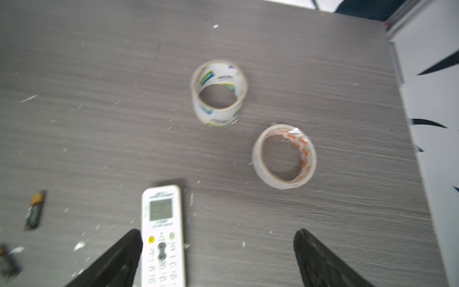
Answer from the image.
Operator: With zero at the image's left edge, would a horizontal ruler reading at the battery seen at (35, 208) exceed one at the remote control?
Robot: No
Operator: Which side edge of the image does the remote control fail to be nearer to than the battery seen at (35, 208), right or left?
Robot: Left
